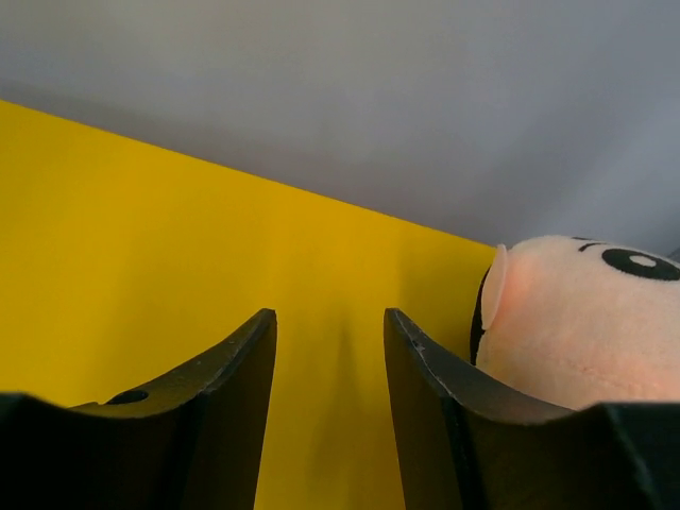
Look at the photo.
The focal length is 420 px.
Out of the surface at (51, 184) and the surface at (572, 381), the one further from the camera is the surface at (51, 184).
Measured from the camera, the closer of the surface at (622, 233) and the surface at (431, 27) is the surface at (431, 27).
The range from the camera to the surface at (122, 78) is 24.5 centimetres.
